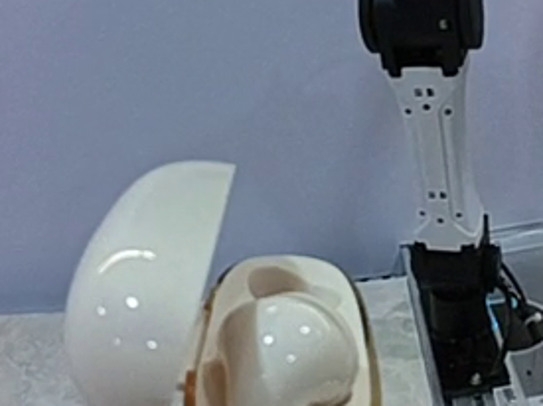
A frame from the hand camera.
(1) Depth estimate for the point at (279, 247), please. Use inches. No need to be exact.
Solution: I'd say 36 inches.
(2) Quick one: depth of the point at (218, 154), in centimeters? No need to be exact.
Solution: 87 centimeters.
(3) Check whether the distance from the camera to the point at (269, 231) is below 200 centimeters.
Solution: Yep.
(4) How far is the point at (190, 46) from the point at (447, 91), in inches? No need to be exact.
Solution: The distance is about 15 inches.
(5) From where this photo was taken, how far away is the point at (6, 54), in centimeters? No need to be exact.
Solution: I'd estimate 83 centimeters.
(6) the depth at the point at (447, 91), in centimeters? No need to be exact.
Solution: Close to 52 centimeters.
